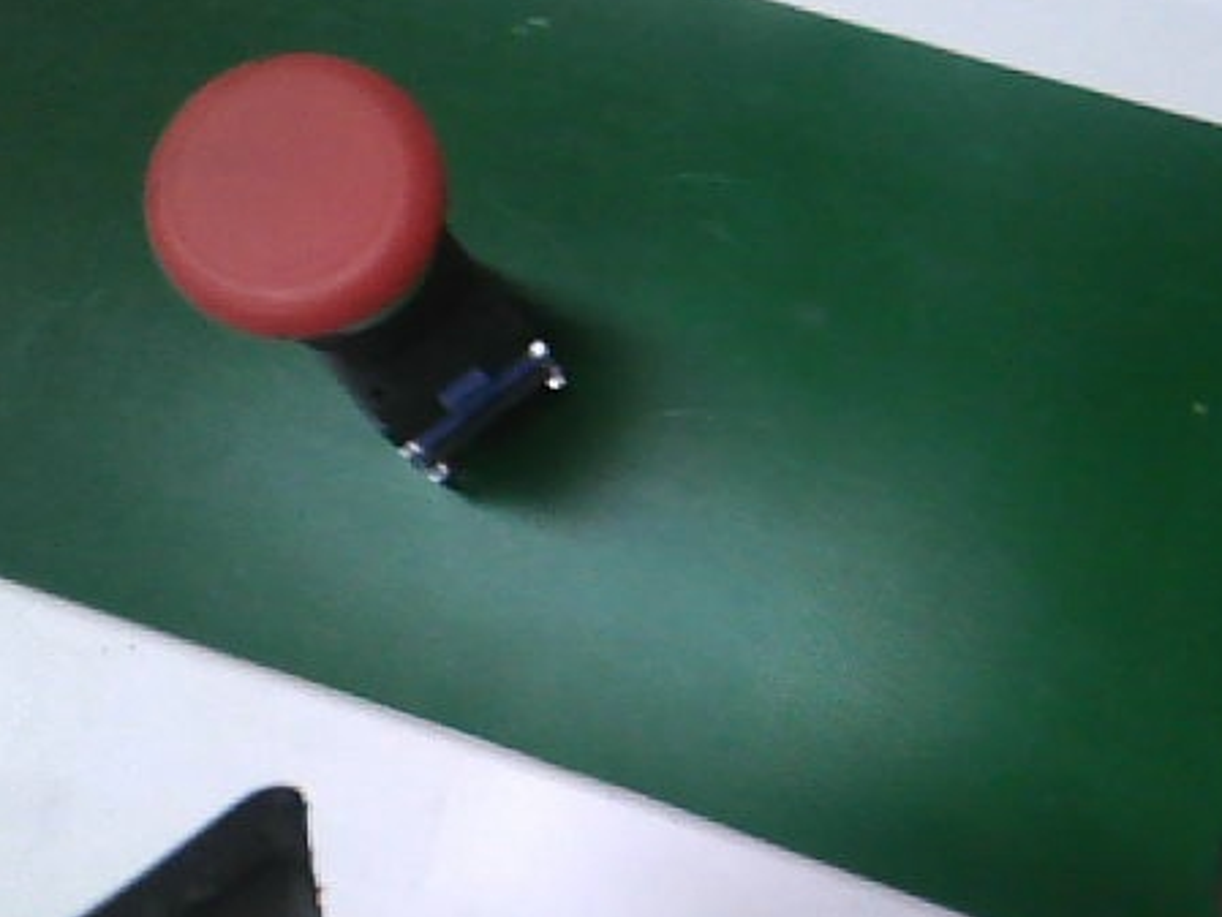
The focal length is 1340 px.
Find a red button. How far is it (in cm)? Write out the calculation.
Position in the image: (298, 178)
Edges: (148, 195), (444, 195)
Span in pixels = 444 - 148 = 296 px
Physical span ~ 3.6 cm
Distance from the camera = focal length * physical span / span in pixels = 1340 * 3.6 / 296 = 16.3 cm
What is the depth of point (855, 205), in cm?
24.7
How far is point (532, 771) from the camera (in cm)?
29.7
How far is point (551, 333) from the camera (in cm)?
24.3
